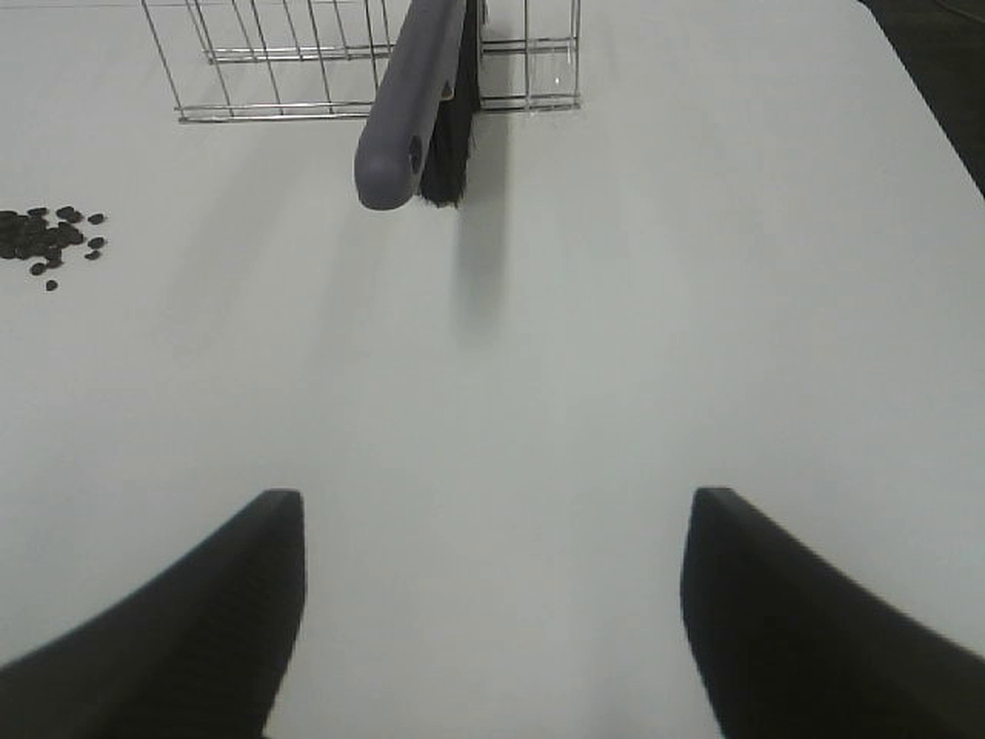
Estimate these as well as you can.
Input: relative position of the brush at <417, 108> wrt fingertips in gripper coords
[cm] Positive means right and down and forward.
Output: (-2.9, -4.6, 27.5)
